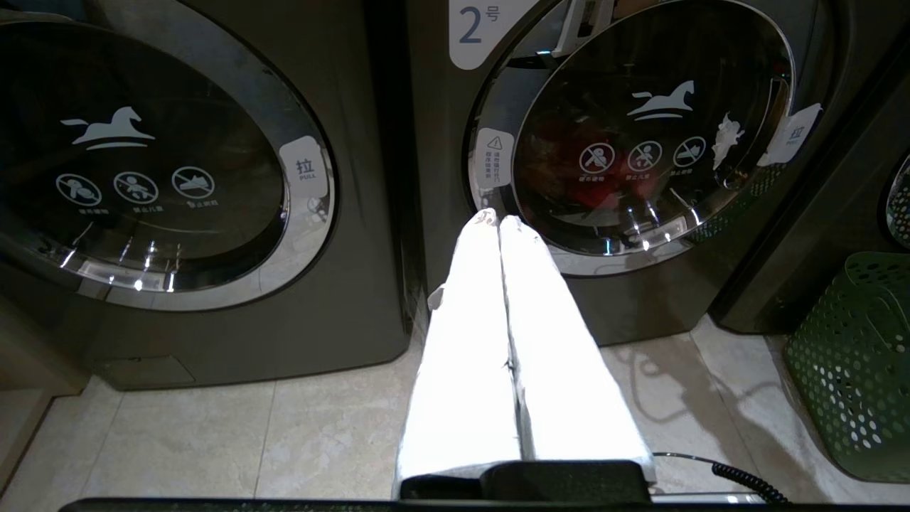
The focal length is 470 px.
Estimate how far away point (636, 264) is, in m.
0.89
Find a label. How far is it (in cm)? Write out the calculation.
Pixel: (301, 151)
Edges: (287, 175), (323, 163)
Size in the image = √((323 − 287)² + (175 − 163)²) = 38 px
Real size ≈ 5.5 cm
Depth = focal length × real size ÷ size in the image = 470 × 5.5 ÷ 38 = 68.0 cm
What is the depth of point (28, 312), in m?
0.82
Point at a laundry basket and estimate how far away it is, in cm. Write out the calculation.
Pixel: (844, 353)
Edges: (847, 259), (847, 473)
Size in the image = 473 − 259 = 214 px
Real size ≈ 42.1 cm
Depth = focal length × real size ÷ size in the image = 470 × 42.1 ÷ 214 = 92.5 cm
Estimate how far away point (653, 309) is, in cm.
103.1
